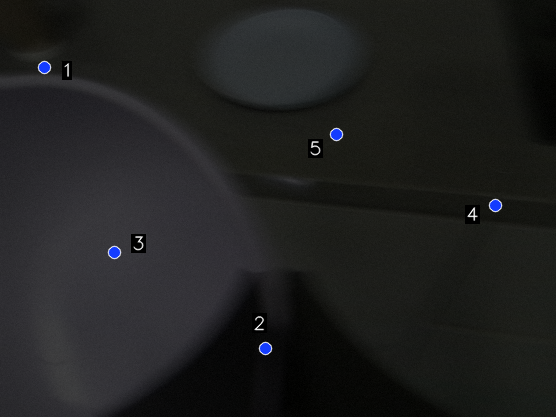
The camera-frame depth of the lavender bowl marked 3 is 0.15 metres.
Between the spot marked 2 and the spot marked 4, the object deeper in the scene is the spot marked 4.
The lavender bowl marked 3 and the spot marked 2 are 0.09 metres apart.
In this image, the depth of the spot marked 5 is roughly 0.53 metres.
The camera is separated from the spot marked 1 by 0.66 metres.
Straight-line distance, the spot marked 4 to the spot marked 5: 0.20 metres.
